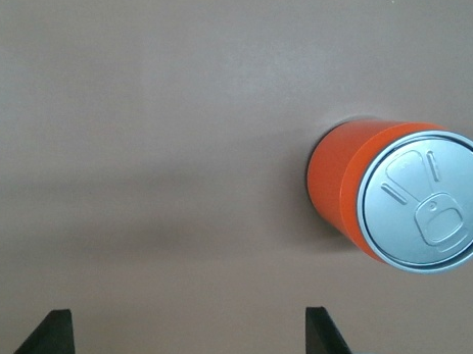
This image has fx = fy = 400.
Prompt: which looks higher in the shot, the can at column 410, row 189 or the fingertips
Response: the can at column 410, row 189

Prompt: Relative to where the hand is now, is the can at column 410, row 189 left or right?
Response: right

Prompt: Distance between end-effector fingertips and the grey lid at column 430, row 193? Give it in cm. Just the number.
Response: 37.4

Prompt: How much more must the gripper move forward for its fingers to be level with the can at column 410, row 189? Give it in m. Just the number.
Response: 0.276

